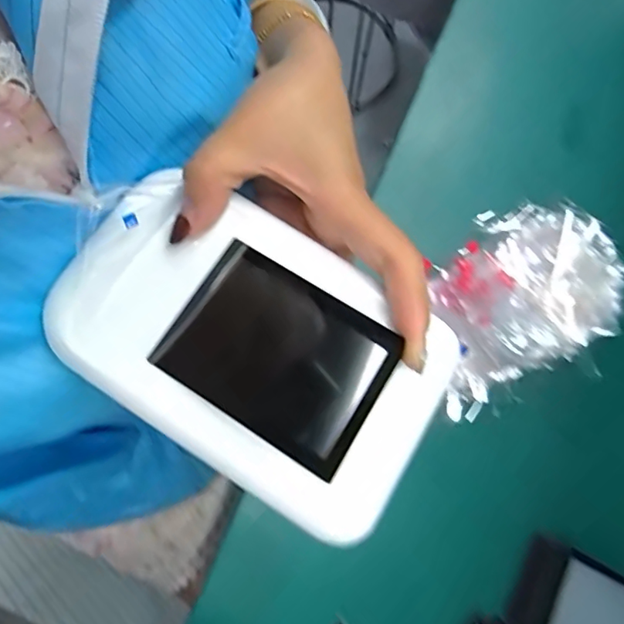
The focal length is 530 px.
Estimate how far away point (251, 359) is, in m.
0.197
